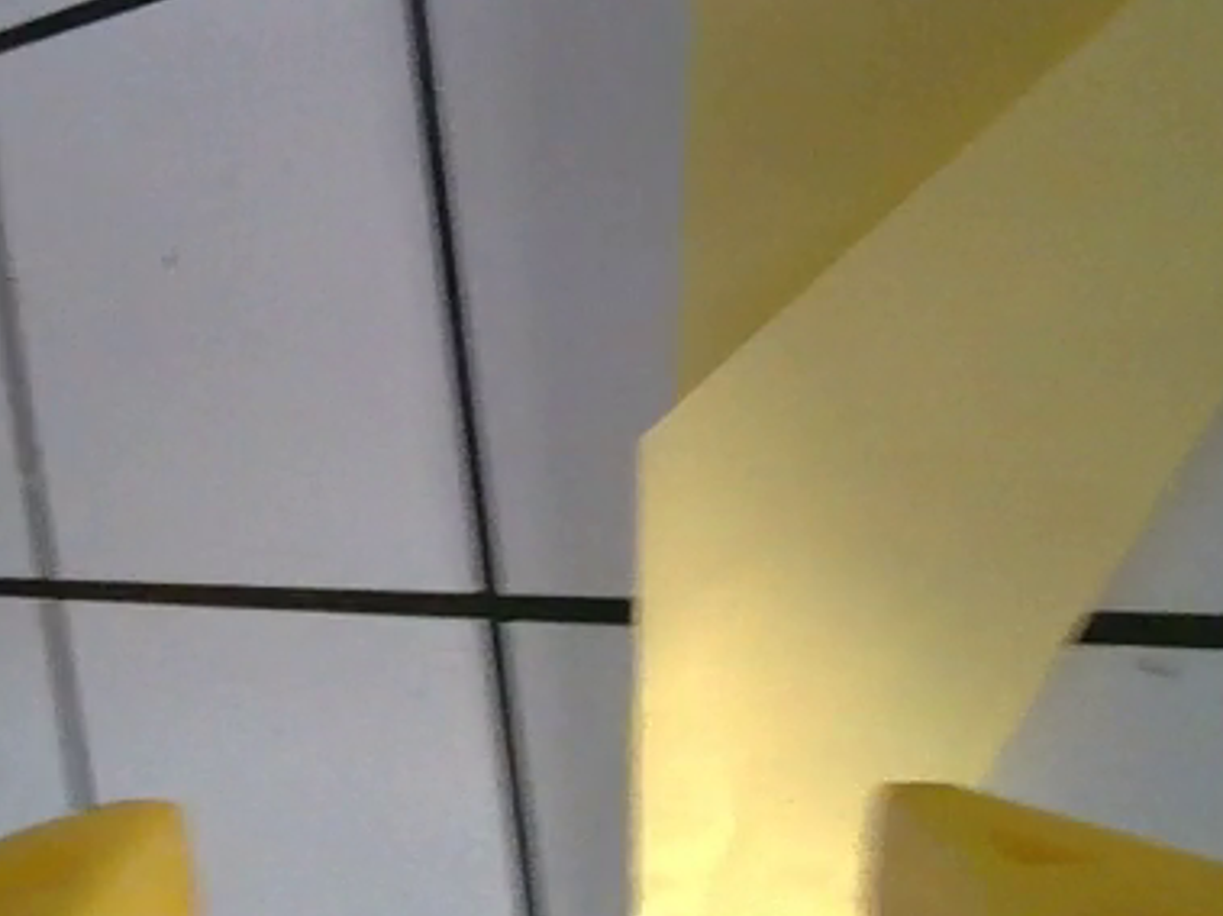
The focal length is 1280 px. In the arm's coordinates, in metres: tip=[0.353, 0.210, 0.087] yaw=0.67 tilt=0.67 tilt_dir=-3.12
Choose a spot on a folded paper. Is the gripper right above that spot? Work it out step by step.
Folded paper: pixel (982, 443)
Spot straight below the gripper: (850, 620)
Error right in the image ~ 0.015 m
Error up in the image ~ 0.022 m
Image right, in the arm's axes = (cos(yaw), sin(yaw)) = (cos(0.67), sin(0.67)) = (0.784, 0.621)
Image up, in the arm's axes = (-sin(yaw), cos(yaw)) = (-0.621, 0.784)
Move = error right * image right + error up * image up = 0.015 * (0.784, 0.621) + 0.022 * (-0.621, 0.784) = (-0.002, 0.027) m
Goal = tip + move = (0.353, 0.210) + (-0.002, 0.027) = (0.351, 0.237) m
Distance to move = sqrt((-0.002)**2 + 0.027**2) = 0.027 m
Lined up (within 0.02 m)? 0.027 >= 0.02, so no
